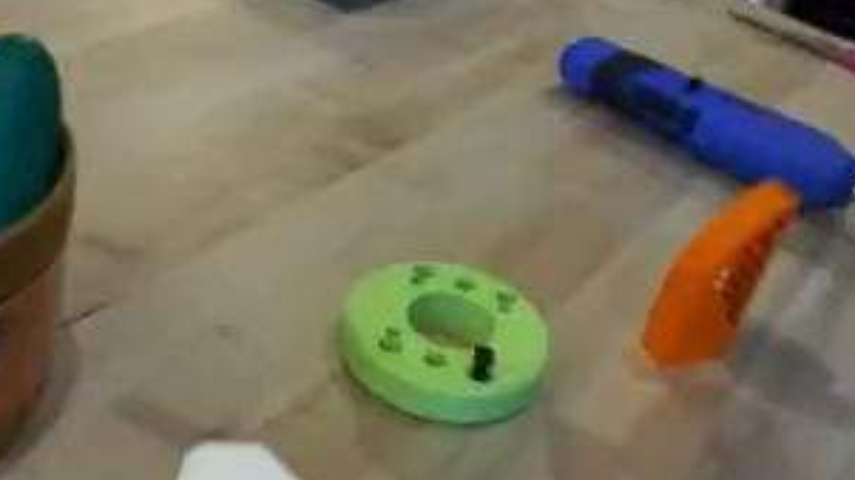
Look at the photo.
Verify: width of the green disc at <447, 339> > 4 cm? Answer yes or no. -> yes
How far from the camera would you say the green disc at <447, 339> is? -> 45 cm
